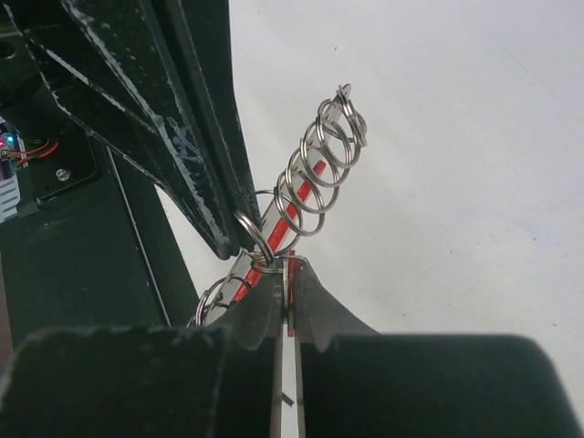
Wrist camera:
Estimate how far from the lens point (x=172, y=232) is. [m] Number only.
0.353
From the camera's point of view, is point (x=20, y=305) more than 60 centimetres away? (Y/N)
N
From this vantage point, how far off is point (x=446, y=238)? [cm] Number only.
33.3
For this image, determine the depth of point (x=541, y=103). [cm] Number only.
39.5
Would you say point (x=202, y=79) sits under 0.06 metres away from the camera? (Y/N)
N
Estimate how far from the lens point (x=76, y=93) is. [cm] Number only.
11.1
